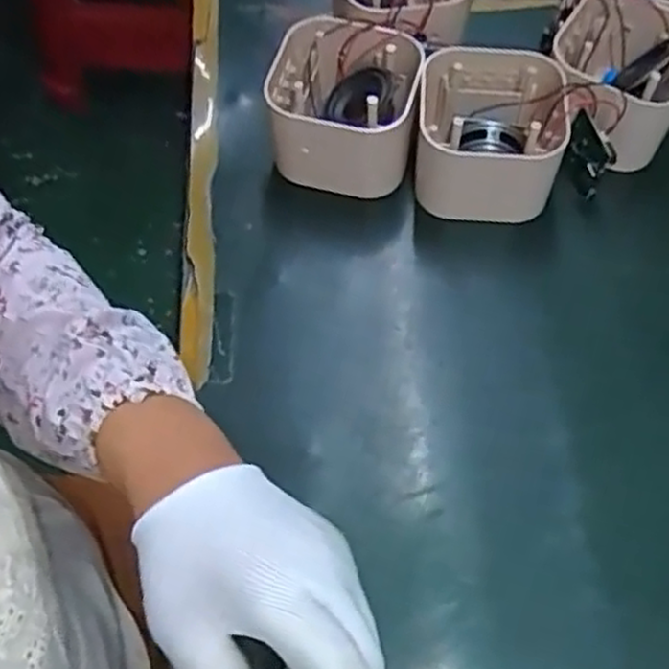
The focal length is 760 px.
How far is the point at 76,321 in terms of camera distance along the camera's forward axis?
0.391 meters

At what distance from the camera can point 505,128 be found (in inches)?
18.33

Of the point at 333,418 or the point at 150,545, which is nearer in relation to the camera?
the point at 150,545

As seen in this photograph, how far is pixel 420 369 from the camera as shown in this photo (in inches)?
17.63

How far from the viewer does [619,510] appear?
0.393 metres

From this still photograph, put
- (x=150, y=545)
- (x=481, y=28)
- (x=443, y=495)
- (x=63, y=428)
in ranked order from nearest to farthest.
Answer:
(x=150, y=545)
(x=63, y=428)
(x=443, y=495)
(x=481, y=28)

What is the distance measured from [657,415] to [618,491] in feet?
0.175

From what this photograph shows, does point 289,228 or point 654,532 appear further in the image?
point 289,228

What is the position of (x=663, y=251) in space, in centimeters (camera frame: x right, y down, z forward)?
(20.7, -5.2, 47.5)

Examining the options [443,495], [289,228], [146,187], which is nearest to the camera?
[443,495]

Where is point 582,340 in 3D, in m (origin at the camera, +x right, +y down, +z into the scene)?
(0.147, 0.004, 0.447)

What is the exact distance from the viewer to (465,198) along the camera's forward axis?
0.480m

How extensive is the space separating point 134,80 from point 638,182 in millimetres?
1252

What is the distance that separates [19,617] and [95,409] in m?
0.117

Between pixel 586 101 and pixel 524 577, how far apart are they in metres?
0.283

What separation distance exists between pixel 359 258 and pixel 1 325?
8.34 inches

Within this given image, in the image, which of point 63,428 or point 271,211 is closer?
point 63,428

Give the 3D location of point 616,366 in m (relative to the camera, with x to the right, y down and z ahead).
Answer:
(0.165, 0.019, 0.436)

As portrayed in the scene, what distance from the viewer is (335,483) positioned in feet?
1.334

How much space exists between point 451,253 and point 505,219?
40 millimetres

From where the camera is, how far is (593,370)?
436 mm

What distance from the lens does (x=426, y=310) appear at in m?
0.470

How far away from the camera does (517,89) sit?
492mm
